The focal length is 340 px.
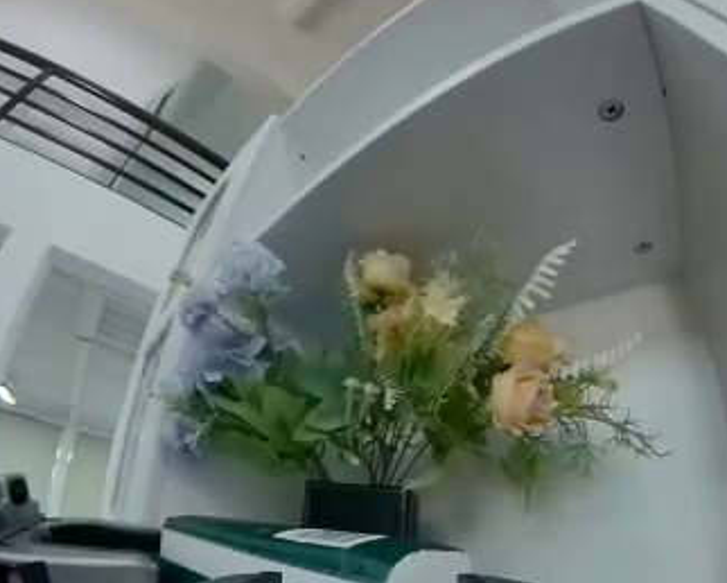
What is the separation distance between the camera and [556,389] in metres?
0.162

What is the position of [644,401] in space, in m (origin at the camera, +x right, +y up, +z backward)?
(0.224, -0.072, -0.214)

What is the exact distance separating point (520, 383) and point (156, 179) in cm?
292.0

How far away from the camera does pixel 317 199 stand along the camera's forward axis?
0.851 feet

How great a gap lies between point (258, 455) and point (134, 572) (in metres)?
0.137

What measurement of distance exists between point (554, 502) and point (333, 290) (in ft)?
0.857

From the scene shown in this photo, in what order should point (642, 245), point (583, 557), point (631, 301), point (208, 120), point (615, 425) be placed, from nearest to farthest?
1. point (615, 425)
2. point (583, 557)
3. point (642, 245)
4. point (631, 301)
5. point (208, 120)

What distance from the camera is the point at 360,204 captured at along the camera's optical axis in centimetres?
25.6

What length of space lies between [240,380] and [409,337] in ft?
0.408

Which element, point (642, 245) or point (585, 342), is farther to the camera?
point (585, 342)

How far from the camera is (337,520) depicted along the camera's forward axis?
216 mm

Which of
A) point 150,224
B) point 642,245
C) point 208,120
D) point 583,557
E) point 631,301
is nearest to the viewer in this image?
point 583,557

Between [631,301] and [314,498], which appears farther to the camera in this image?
[631,301]

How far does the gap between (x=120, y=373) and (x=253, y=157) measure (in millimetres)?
3217

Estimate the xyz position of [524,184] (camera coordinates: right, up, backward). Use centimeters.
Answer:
(10.5, 7.6, -22.3)

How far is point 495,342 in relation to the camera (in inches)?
7.16

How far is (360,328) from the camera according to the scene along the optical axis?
25.0 cm

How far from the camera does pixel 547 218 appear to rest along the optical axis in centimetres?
23.8

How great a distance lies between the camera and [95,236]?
5.166 ft

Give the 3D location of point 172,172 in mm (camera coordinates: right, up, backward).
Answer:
(-1407, 954, -2488)

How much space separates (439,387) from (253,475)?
0.212m

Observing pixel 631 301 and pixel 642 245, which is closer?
pixel 642 245

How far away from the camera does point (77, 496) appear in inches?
147.71
